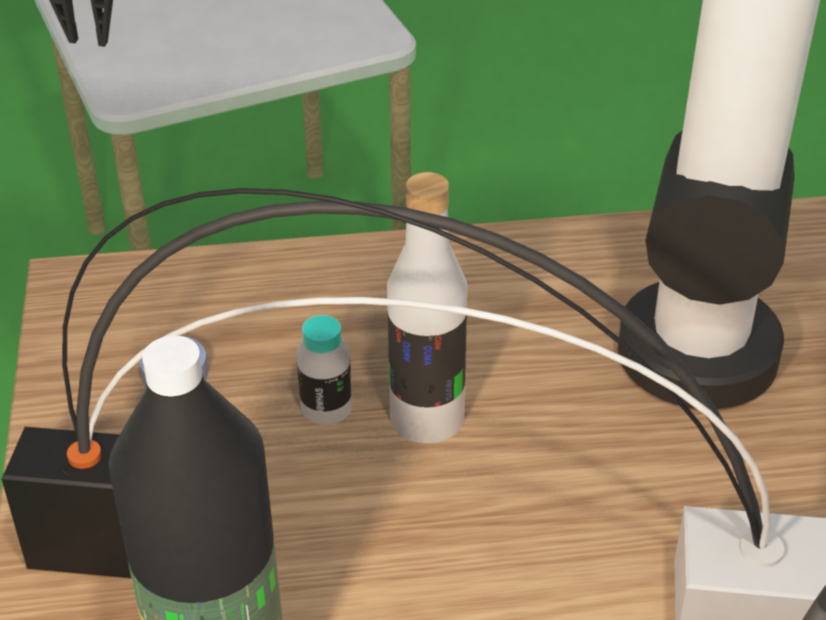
### What depth would a depth sensor at the camera report for the surface at (755,289)?
a. 2250 mm b. 4619 mm c. 534 mm d. 1096 mm
d

### What is the depth value of the bottle at (427,333)?
a. 1075 mm b. 1980 mm
a

### Say whether the surface at (755,469) is located less than 700 mm from the camera that shot this.
a. No b. Yes
a

### Find which of the surface at (70,505) and the surface at (771,299) lies farther from the camera.
a. the surface at (70,505) b. the surface at (771,299)
b

### What depth would a depth sensor at the camera report for the surface at (110,495)?
a. 1683 mm b. 992 mm
b

### How far away does the surface at (750,576) sit from the point where this was shot?
a. 1890 mm b. 3675 mm c. 972 mm
c

### Estimate the camera's range to the surface at (489,85).
a. 2695 mm b. 254 mm c. 558 mm d. 1227 mm
a

